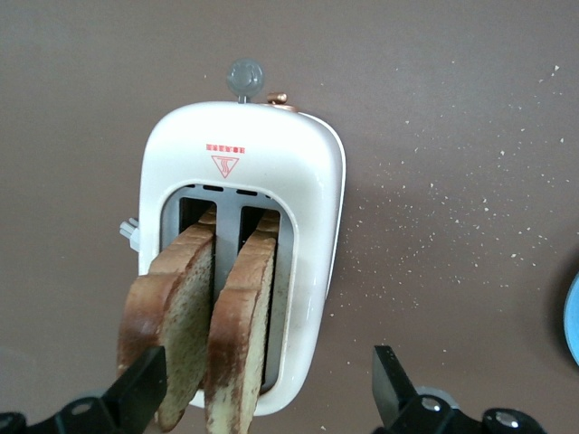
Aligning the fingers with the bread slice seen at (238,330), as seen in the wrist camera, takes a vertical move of 1.3 centimeters up.
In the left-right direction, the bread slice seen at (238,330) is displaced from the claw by 1.4 centimeters to the left.
